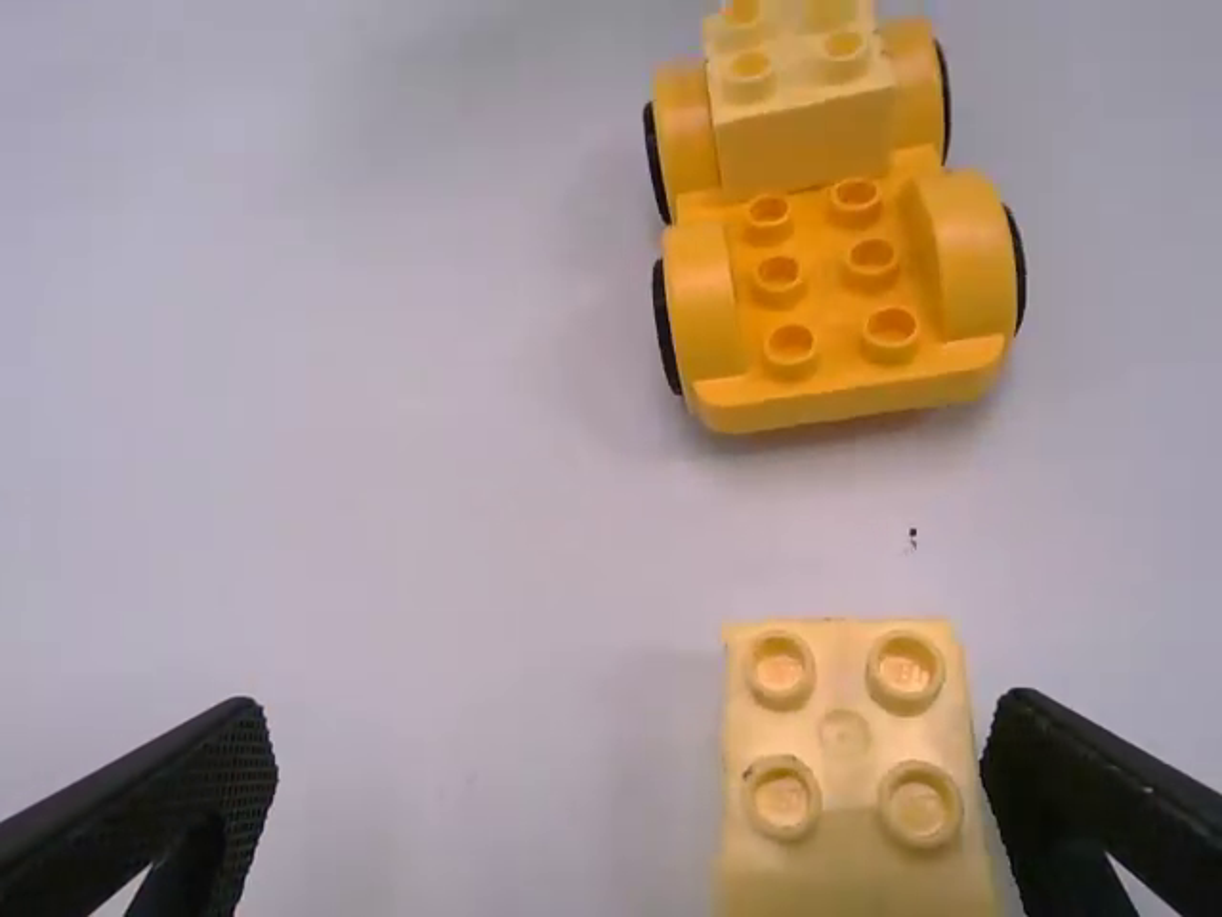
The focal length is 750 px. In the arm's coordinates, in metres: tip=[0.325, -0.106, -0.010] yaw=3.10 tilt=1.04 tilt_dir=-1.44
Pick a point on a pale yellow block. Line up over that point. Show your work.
Pale yellow block: at (806, 98)
Where the gripper would land: (681, 771)
Gap right in the picture ≈ 0.037 m
Gap up in the picture ≈ 0.103 m
Picture right, in the arm's axes = (cos(yaw), sin(yaw)) = (cos(3.10), sin(3.10)) = (-0.999, 0.042)
Picture up, in the arm's axes = (-sin(yaw), cos(yaw)) = (-0.042, -0.999)
Move = gap right × picture right + gap up × picture up = 0.037 × (-0.999, 0.042) + 0.103 × (-0.042, -0.999) = (-0.041, -0.101) m
Goal = tip + move = (0.325, -0.106) + (-0.041, -0.101) = (0.284, -0.207) m
Distance to move = √((-0.041)² + (-0.101)²) = 0.109 m
Lined up before the move (within 0.02 m)? 0.109 ≥ 0.02, so no
